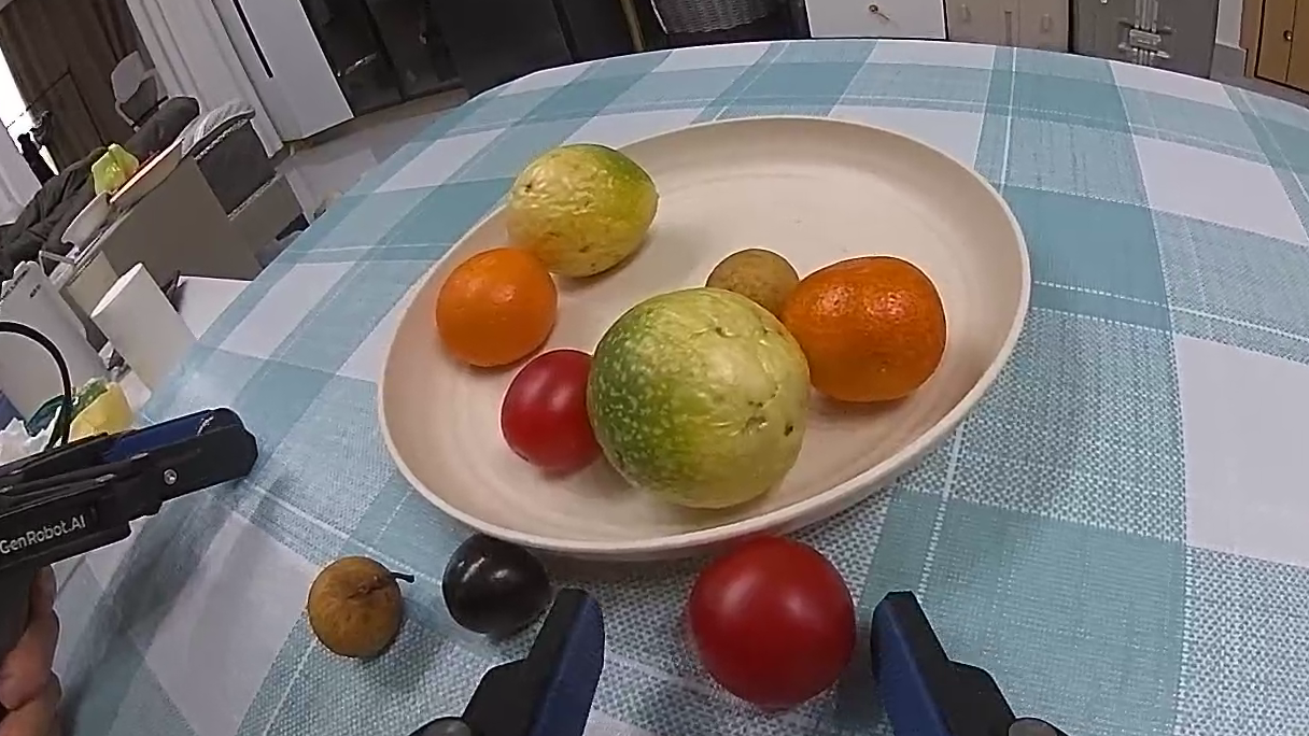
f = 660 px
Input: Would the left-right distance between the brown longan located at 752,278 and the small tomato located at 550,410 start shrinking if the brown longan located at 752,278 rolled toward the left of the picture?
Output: Yes
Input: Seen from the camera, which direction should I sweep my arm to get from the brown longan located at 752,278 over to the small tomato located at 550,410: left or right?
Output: Left
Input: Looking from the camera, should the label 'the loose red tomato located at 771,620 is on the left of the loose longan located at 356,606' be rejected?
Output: Yes
